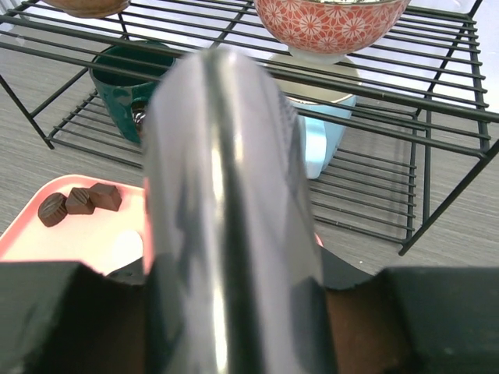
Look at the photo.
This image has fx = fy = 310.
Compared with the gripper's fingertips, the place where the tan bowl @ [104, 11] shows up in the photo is higher.
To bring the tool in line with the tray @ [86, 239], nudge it left.
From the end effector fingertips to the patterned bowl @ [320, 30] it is 13.0 cm.
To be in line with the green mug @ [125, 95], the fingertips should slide 12.0 cm to the left.
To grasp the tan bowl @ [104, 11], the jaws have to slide left.
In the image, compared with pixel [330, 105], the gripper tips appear lower.
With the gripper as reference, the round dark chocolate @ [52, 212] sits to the left.
